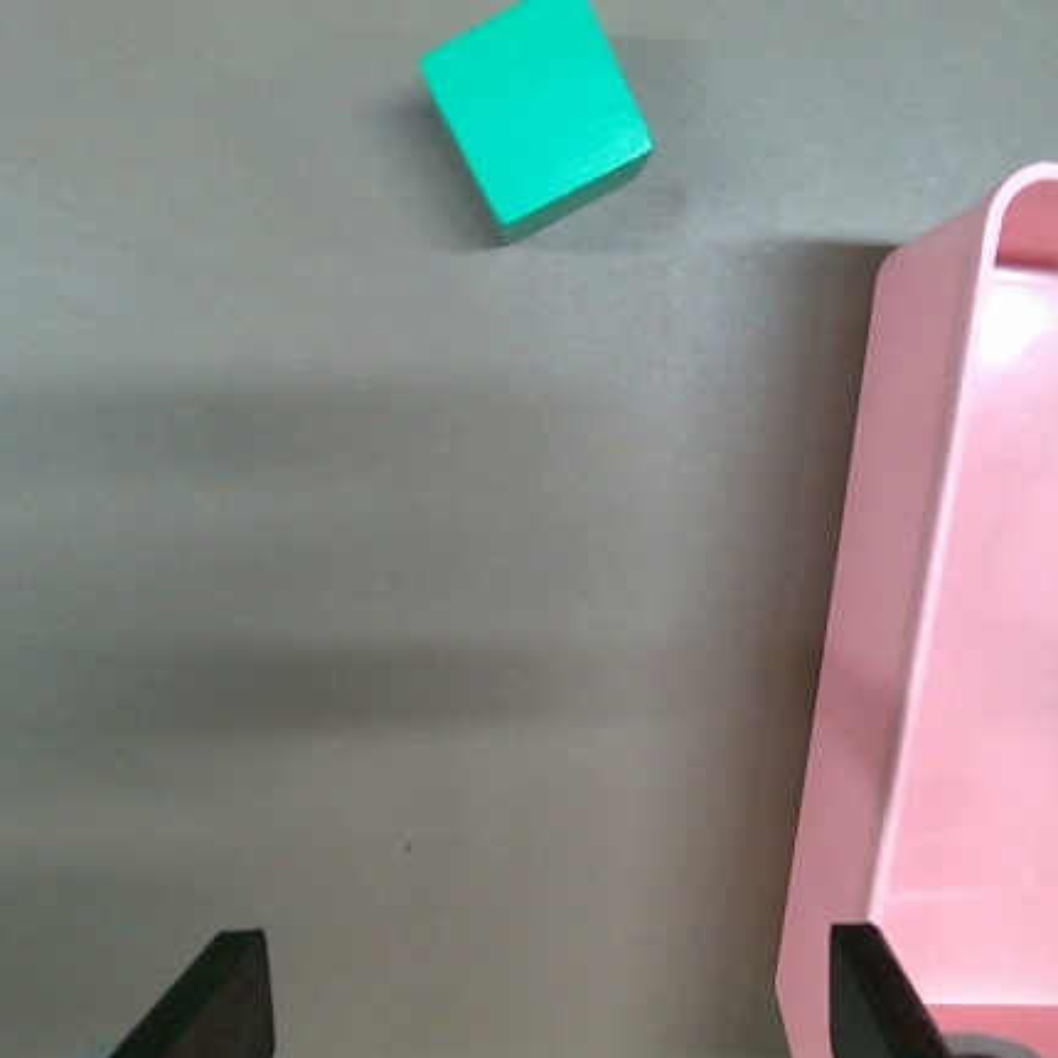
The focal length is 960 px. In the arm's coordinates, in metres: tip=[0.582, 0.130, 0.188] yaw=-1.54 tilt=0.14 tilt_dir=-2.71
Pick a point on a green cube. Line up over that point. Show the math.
Green cube: at (527, 87)
Spot straight below the gripper: (549, 632)
Error right in the image ≈ -0.002 m
Error up in the image ≈ 0.169 m
Image right, in the arm's axes = (cos(yaw), sin(yaw)) = (cos(-1.54), sin(-1.54)) = (0.031, -1.000)
Image up, in the arm's axes = (-sin(yaw), cos(yaw)) = (1.000, 0.031)
Move = error right × image right + error up × image up = -0.002 × (0.031, -1.000) + 0.169 × (1.000, 0.031) = (0.169, 0.007) m
New position = tip + move = (0.582, 0.130) + (0.169, 0.007) = (0.751, 0.137) m
Length of the move = √(0.169² + 0.007²) = 0.169 m
Lined up to begin with (within 0.02 m)? 0.169 ≥ 0.02, so no
